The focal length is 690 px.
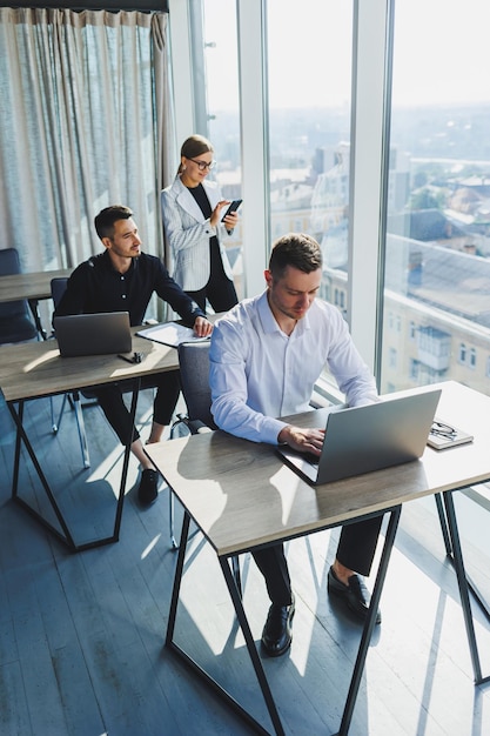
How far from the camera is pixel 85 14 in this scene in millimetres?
5000

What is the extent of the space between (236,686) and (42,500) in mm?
1497

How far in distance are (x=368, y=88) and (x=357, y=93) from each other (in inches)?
2.0

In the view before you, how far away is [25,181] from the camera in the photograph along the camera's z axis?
5.14 metres

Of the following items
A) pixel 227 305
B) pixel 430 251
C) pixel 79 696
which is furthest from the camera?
pixel 227 305

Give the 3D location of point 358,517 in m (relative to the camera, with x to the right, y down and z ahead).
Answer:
(0.29, 0.38, 1.72)

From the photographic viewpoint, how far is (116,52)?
16.9 ft

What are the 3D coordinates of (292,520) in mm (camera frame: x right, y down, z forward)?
(113, 365, 1646)

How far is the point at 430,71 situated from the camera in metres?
2.88

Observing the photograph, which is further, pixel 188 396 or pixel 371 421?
pixel 188 396

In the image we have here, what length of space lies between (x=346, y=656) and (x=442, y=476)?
2.51 ft

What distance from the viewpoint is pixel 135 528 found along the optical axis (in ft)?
9.70

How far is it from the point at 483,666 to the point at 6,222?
4487mm

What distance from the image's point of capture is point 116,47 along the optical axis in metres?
5.13

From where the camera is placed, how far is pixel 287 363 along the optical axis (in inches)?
89.7

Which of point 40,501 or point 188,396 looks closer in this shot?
point 188,396

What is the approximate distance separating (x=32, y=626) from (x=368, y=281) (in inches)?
85.0

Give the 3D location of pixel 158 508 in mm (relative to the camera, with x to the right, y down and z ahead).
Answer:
(-393, 635, 3104)

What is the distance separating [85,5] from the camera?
5.04 metres

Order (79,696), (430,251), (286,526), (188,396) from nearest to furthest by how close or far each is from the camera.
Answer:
1. (286,526)
2. (79,696)
3. (188,396)
4. (430,251)

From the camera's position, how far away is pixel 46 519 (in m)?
3.07

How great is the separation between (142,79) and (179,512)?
3.69 meters

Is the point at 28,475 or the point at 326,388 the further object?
the point at 326,388
